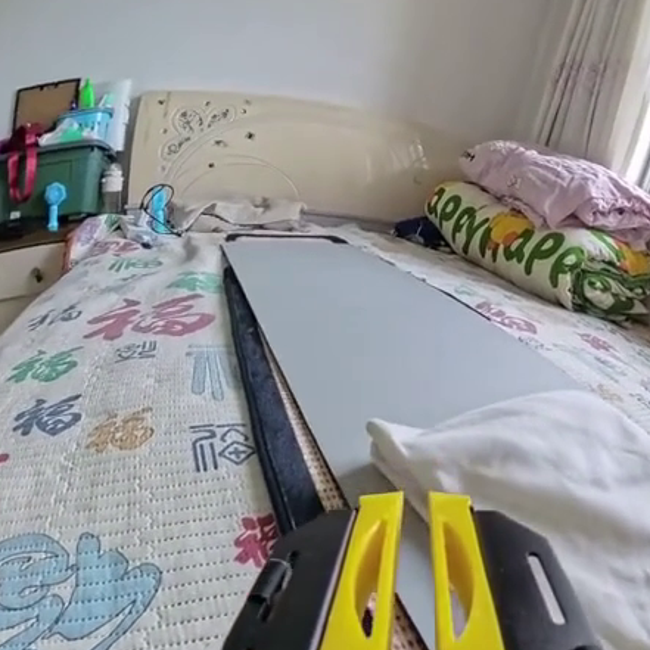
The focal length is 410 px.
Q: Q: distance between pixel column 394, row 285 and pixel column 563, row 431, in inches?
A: 30.8 inches
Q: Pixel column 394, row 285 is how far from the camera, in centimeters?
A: 110.3 centimeters
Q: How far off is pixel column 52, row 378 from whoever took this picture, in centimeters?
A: 55.5 centimeters
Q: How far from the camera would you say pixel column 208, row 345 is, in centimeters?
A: 66.8 centimeters
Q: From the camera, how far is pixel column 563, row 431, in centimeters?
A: 34.8 centimeters
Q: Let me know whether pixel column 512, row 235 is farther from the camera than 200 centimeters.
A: No
